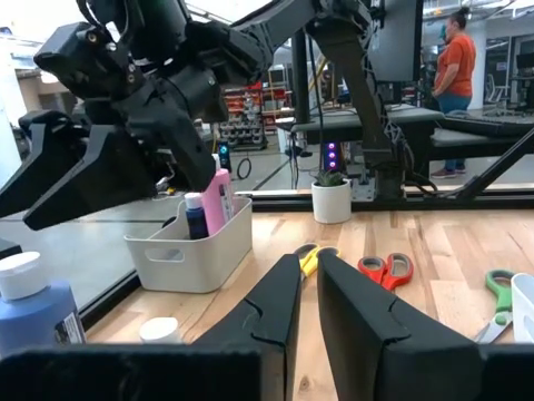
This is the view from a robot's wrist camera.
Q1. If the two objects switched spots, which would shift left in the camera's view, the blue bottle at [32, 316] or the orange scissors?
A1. The orange scissors.

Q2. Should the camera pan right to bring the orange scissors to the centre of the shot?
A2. Yes.

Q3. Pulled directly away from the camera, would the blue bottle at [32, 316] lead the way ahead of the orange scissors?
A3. No.

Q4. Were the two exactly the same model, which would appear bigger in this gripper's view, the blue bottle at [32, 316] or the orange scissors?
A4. The blue bottle.

